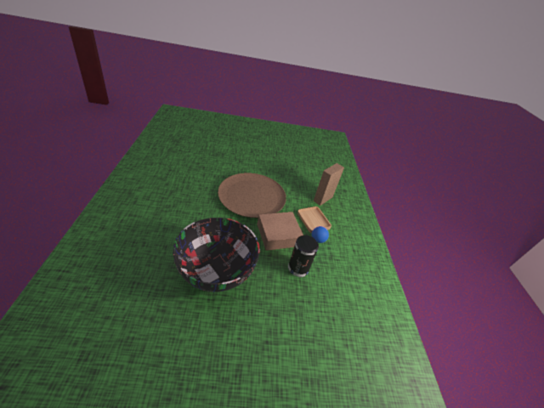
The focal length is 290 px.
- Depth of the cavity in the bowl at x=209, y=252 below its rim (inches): 4.1 inches
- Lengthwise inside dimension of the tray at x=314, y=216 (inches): 4.1 inches
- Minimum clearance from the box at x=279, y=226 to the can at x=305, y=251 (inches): 2.0 inches
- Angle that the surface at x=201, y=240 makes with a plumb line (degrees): 37°
